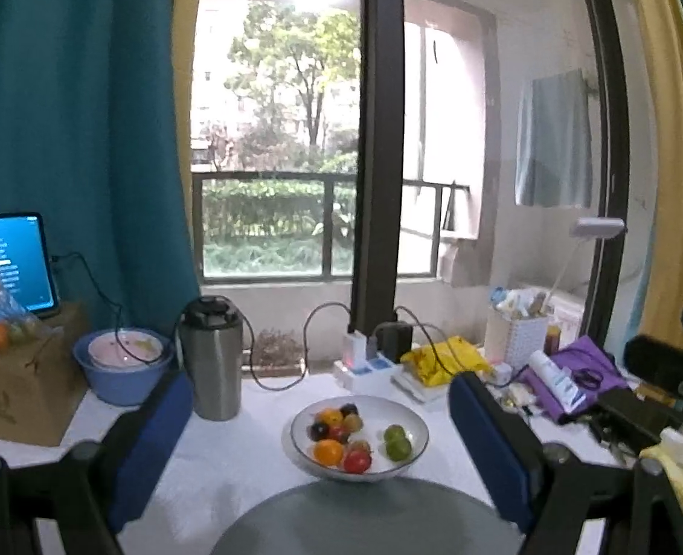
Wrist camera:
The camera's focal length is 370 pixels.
Operator: Depth to the surface at (x=505, y=458), please.
(A) 7.8 cm (B) 2.6 cm (C) 4.5 cm
Robot: (A)
Operator: Tell me the distance from the viewpoint to the surface at (x=477, y=476).
(A) 39.3 cm (B) 19.4 cm
Robot: (A)
Operator: i need the depth for the surface at (x=44, y=96)
(A) 40.3 cm (B) 81.1 cm (C) 163.2 cm
Robot: (A)
Operator: Tell me if the surface at (x=311, y=73) is nearer to the camera than 160 cm.
(A) Yes (B) No
Robot: (A)
Operator: Given 70 cm, is the surface at (x=561, y=377) nearer the camera than that?
(A) Yes (B) No
Robot: (A)
Operator: camera to the surface at (x=260, y=80) distance pls
(A) 66.1 cm (B) 34.1 cm
Robot: (A)
Operator: Camera distance of the surface at (x=336, y=77)?
(A) 41.1 cm (B) 68.9 cm (C) 24.5 cm
Robot: (B)
